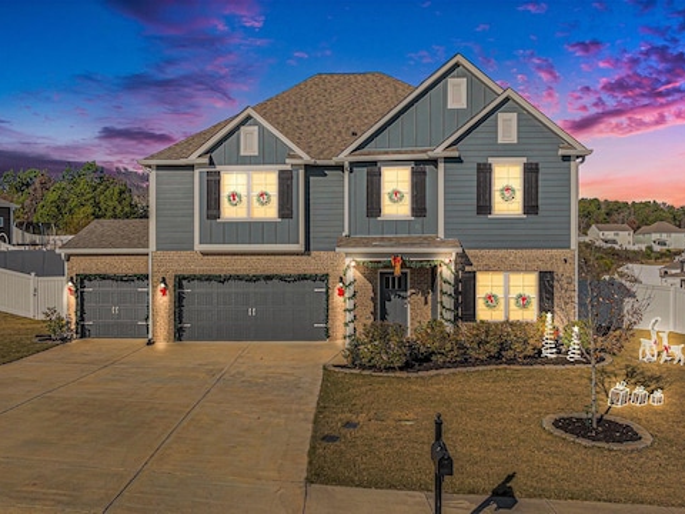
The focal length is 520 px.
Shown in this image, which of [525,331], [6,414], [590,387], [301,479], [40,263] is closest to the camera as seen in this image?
[301,479]

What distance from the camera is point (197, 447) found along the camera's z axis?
8.45m

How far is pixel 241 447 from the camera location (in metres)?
8.49

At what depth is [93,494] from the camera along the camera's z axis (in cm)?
673

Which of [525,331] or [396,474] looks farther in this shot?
[525,331]

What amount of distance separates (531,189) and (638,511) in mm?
11505

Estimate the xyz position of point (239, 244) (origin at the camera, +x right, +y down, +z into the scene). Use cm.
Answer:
(-351, -42, 1757)

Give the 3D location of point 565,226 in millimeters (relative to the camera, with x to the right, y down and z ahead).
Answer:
(7101, -981, 16507)

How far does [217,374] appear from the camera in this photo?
13.3m

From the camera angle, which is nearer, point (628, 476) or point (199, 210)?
point (628, 476)

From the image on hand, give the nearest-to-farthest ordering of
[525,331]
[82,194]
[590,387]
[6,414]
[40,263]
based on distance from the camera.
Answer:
[6,414] → [590,387] → [525,331] → [40,263] → [82,194]

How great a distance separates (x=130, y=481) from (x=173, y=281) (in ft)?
38.0

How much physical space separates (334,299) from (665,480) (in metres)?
11.9

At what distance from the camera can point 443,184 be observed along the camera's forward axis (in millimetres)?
16689

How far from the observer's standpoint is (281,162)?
17.5 m

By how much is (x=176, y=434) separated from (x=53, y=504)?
266 cm

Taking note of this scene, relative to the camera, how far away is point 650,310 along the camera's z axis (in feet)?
65.9

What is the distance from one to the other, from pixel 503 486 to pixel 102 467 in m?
5.73

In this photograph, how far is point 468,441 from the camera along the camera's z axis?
854 centimetres

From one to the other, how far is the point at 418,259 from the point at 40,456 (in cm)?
1133

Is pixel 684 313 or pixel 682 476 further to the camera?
pixel 684 313

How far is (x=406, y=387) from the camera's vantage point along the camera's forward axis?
471 inches

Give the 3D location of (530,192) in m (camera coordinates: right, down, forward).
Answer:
(5.95, -2.06, 16.45)
